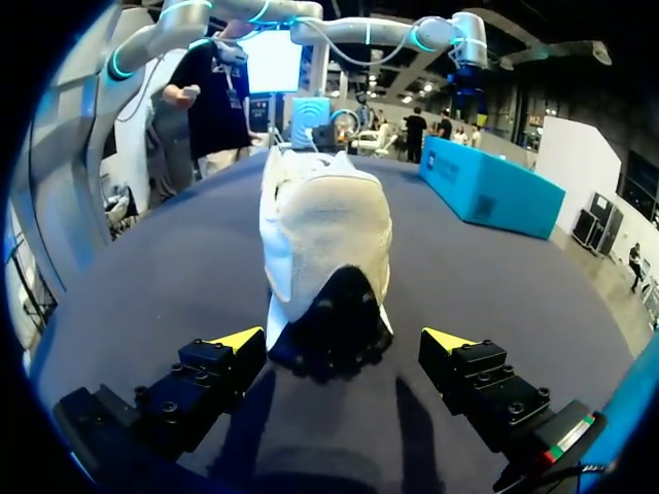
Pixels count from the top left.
Query: What's the length of the vector from the spot at pixel <519, 189> to the spot at pixel <419, 89> (inches)?
Result: 276.6 in
Query: what depth is the spot at pixel <419, 89> at
Give it in inches.
Result: 194.7 in
Query: Determine the distance from the spot at pixel <326, 406> to the spot at pixel <266, 350>. Give it in inches.
Result: 2.1 in
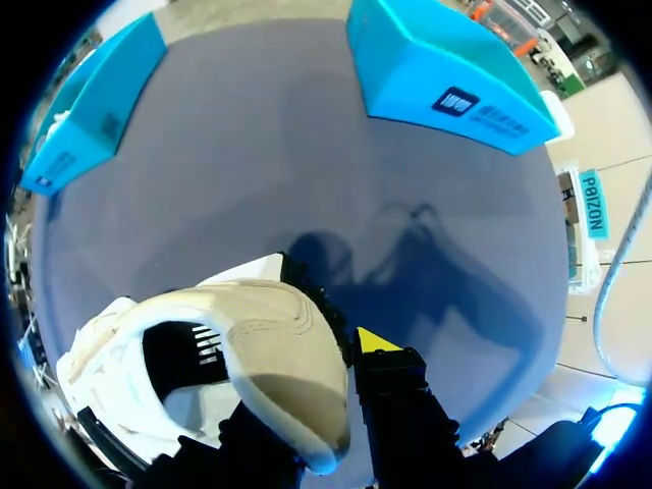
Query: What's the length of the vector from the spot at pixel <343, 198> to the spot at pixel <203, 128> (inches)?
Result: 8.4 in
Query: what depth is the spot at pixel <405, 287> at
Give it in inches.
Result: 9.7 in
Query: Determine the distance from the spot at pixel <405, 287> to the spot at pixel <348, 241>. Give it in inches.
Result: 3.5 in
